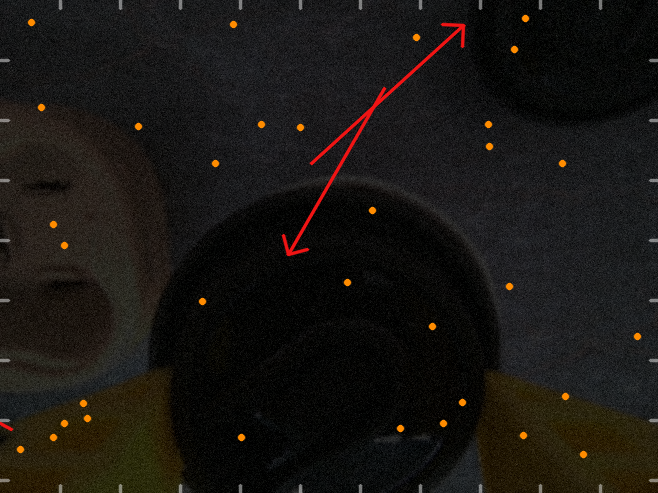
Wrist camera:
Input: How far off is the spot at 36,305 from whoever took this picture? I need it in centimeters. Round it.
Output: 17 cm
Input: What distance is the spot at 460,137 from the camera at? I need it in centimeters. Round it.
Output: 21 cm
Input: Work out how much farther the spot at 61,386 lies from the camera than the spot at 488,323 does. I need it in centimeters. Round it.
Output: 6 cm
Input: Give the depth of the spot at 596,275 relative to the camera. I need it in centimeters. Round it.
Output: 23 cm
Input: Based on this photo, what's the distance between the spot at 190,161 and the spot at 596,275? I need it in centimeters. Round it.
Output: 23 cm
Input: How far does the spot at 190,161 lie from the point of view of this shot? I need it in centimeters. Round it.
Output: 20 cm
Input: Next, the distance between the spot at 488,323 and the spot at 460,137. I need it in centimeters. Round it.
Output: 14 cm
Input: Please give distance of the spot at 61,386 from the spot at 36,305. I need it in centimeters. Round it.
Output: 4 cm
